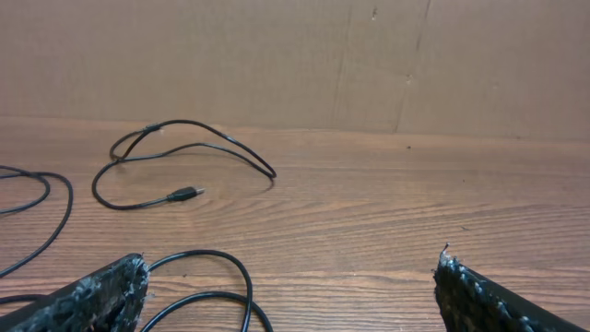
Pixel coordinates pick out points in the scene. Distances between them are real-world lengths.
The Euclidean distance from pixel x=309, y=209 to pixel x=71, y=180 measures 32.6 centimeters.
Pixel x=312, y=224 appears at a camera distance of 36.9 centimeters.
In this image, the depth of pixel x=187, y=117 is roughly 59.7 centimeters.
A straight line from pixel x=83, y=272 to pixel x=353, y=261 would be 26.7 centimeters long.
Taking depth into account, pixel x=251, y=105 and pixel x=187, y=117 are 12.9 centimeters apart.
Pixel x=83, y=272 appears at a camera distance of 28.1 centimeters.
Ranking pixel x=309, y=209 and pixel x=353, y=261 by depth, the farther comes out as pixel x=309, y=209.
